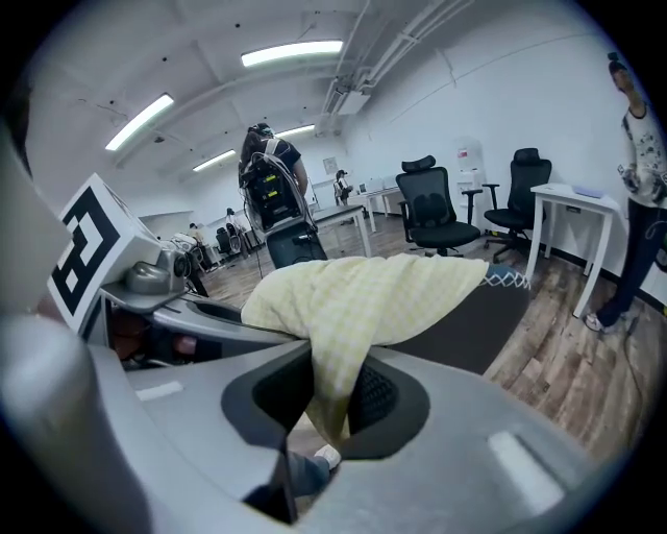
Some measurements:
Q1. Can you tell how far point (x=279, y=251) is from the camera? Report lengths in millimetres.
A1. 909mm from the camera.

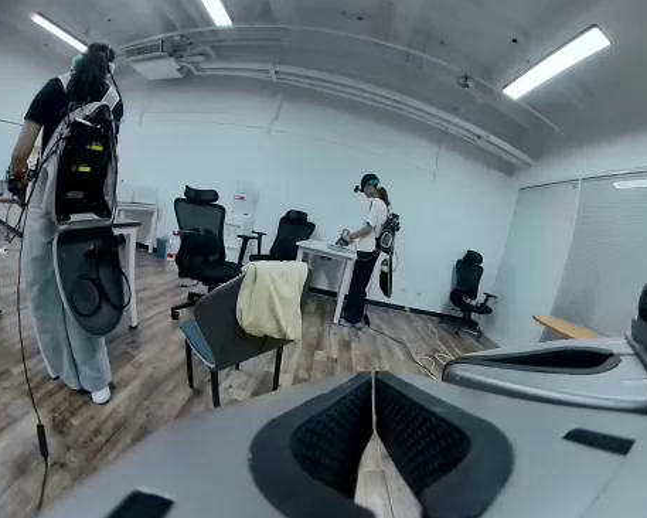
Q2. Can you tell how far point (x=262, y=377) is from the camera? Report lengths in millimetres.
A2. 1209mm from the camera.

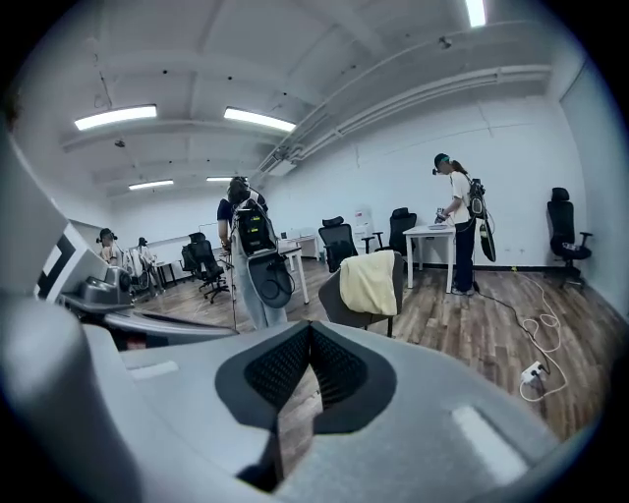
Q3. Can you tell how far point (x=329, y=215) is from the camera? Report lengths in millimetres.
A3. 3525mm from the camera.

